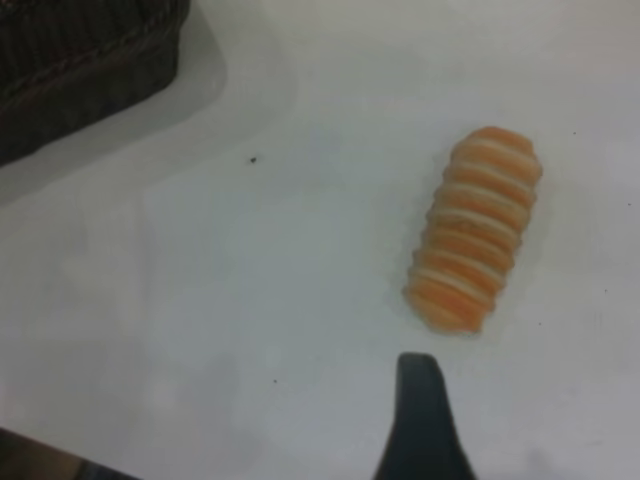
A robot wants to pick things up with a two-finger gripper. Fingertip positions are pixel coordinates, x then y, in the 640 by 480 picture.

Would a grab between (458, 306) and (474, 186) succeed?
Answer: No

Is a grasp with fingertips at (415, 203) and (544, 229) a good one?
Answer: Yes

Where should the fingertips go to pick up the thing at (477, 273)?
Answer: [[412, 214], [534, 251]]

